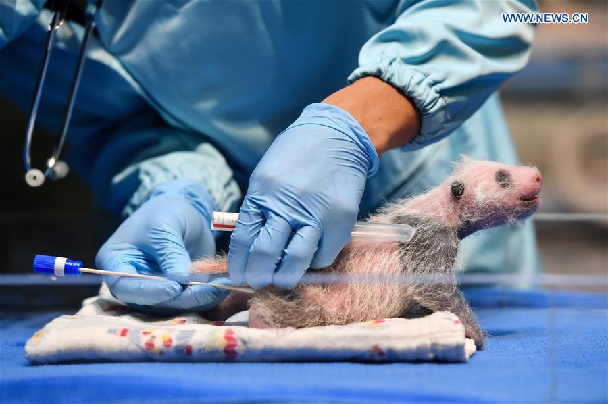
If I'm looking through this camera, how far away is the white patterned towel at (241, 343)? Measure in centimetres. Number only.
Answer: 59.1
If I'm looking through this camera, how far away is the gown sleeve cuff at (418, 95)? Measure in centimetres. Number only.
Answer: 73.0
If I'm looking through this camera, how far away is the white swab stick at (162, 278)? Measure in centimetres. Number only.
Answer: 64.4
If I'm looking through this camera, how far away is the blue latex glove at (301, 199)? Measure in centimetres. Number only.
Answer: 65.0
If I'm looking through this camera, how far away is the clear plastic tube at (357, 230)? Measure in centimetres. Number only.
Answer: 68.5
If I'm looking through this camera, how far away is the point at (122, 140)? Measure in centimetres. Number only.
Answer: 90.5
